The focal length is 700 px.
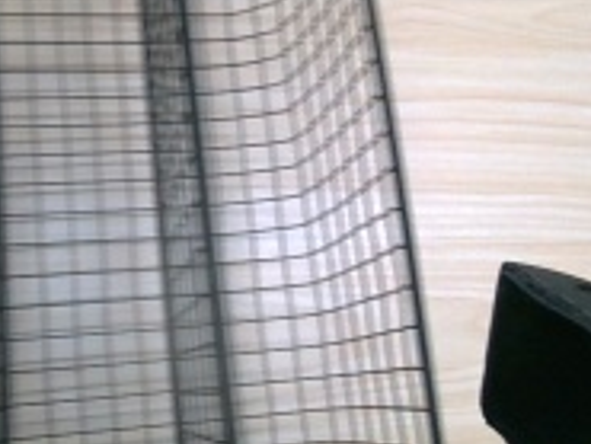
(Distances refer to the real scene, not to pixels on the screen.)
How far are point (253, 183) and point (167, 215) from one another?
0.152 ft

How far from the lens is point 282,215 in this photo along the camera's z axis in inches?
13.64

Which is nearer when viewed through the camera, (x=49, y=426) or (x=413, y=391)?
(x=49, y=426)

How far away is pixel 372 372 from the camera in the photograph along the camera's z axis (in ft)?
1.105

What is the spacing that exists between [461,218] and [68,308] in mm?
205

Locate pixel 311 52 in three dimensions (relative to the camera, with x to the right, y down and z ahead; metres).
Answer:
(0.006, -0.088, 0.374)

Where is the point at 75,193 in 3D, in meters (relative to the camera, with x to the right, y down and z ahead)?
(-0.103, -0.014, 0.314)

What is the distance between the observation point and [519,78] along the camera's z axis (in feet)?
1.360

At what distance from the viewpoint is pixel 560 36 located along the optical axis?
0.431 meters

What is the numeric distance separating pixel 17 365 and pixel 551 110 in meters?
0.314

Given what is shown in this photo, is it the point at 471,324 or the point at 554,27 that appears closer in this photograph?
the point at 471,324

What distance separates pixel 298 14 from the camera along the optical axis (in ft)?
1.236

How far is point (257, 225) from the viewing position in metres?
0.341

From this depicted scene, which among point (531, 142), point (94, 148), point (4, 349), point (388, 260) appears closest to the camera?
point (4, 349)

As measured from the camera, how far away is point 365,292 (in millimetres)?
353

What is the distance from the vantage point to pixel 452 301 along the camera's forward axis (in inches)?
14.44

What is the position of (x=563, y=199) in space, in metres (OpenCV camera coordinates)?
(0.139, -0.011, 0.404)

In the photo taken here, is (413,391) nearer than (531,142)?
Yes

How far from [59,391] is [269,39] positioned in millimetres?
206

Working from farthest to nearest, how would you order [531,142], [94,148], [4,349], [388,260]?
[531,142], [388,260], [94,148], [4,349]

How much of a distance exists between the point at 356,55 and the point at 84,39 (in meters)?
0.142

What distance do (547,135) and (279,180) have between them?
0.157 meters

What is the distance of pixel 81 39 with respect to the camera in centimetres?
33.2
